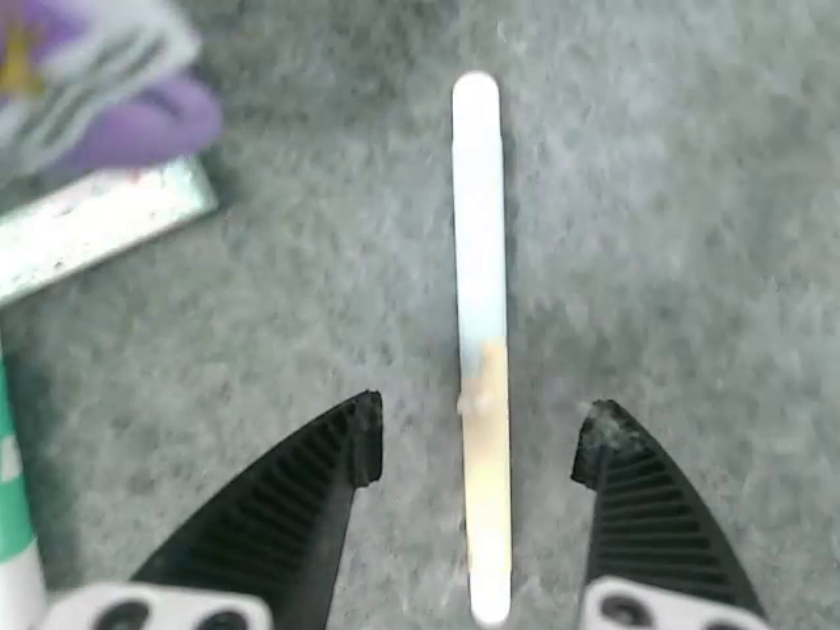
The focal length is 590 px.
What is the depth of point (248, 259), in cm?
15.0
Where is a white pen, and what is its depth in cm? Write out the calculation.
Pixel: (478, 263)
Edges: (459, 349), (507, 348)
Apparent size = sqrt((507 - 459)**2 + (349 - 348)**2) = 48 px
Actual size ~ 1.2 cm
Depth = focal length * actual size / apparent size = 590 * 1.2 / 48 = 14.8 cm
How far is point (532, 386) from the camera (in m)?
0.161
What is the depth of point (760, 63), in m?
0.152
